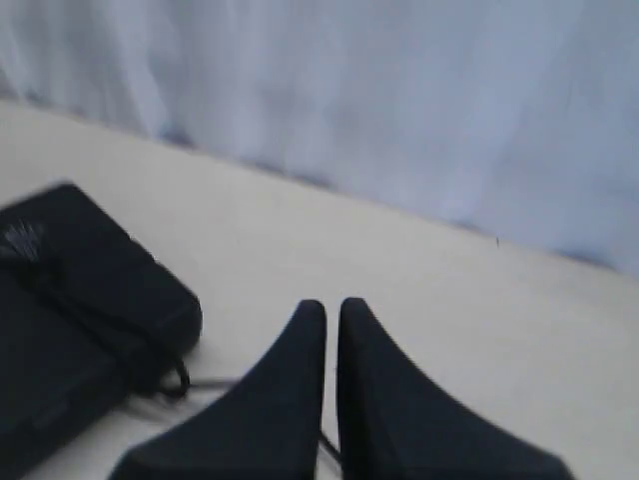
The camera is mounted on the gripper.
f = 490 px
What is the depth separation between the point at x=289, y=465 and the case at pixel x=70, y=301, the farther of the two, in mm? No need to be exact. Leave out the unit. Write 'skip' for anything that's not in the picture. 346
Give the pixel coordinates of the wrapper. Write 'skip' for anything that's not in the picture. skip
